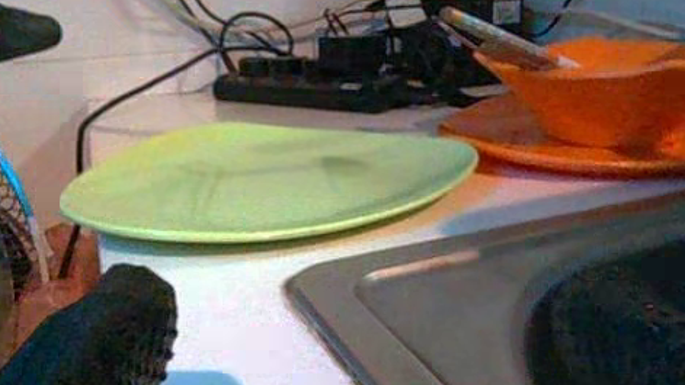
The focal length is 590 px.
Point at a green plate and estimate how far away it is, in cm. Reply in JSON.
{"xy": [217, 183], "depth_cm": 36.1}
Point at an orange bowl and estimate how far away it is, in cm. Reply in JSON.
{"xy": [634, 90], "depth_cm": 32.8}
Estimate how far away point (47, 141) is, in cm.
75.3
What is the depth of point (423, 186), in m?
0.312
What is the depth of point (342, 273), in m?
0.226
